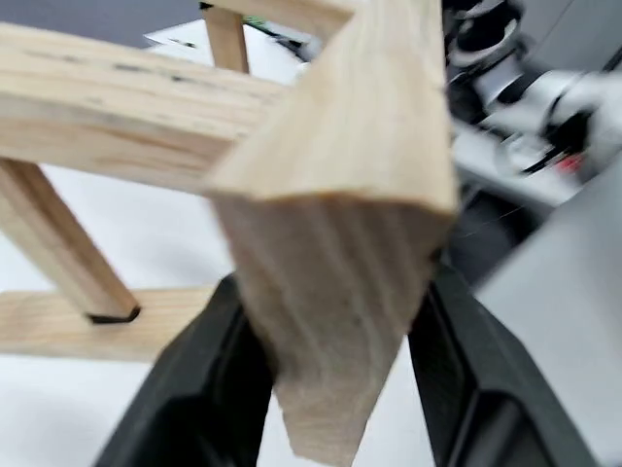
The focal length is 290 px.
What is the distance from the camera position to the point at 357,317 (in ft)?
0.192

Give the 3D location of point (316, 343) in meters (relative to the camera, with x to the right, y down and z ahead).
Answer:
(-0.002, 0.021, 0.065)

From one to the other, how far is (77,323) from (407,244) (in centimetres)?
15.6

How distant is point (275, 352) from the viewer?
7.0 cm

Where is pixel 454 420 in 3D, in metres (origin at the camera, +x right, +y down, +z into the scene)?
(0.027, 0.036, 0.061)

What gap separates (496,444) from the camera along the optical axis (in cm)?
5.6

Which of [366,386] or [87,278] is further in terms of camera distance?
[87,278]

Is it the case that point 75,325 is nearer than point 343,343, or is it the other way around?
point 343,343

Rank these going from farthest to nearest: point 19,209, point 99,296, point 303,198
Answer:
point 99,296, point 19,209, point 303,198

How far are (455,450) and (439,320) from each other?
28 mm

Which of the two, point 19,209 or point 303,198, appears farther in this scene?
point 19,209

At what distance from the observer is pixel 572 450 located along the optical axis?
1.84 inches

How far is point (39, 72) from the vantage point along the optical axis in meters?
0.062

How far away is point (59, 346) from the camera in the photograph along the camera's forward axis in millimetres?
130

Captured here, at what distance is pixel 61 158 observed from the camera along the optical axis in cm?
6.8

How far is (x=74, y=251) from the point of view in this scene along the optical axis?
101mm

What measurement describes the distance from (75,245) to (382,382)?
11.0 centimetres

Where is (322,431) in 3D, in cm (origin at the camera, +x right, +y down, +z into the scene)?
(-0.1, 6.4, 10.3)

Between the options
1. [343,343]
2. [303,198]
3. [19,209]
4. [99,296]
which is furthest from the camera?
[99,296]

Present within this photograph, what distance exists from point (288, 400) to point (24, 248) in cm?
10.0

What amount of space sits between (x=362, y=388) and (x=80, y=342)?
128 mm

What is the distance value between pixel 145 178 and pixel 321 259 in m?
0.050

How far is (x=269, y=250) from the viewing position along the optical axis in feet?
0.167
